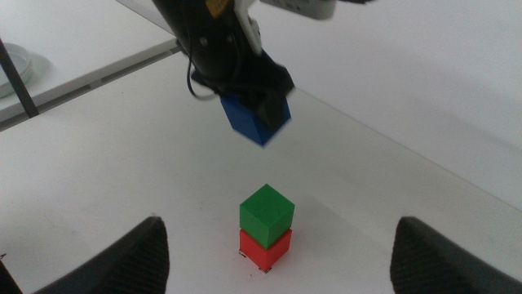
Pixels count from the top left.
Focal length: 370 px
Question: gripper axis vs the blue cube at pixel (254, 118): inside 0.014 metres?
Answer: No.

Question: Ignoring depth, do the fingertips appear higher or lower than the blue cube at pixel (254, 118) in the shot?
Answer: Lower.

